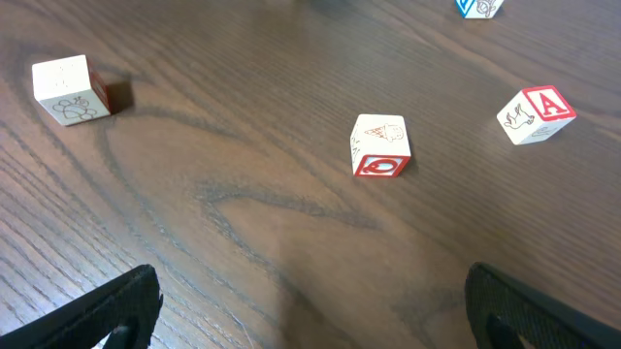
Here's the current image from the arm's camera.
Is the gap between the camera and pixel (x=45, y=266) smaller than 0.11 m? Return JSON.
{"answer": false}
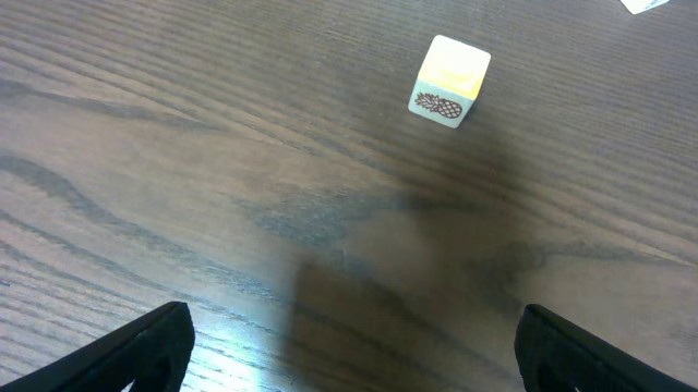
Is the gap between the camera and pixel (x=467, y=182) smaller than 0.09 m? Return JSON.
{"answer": false}
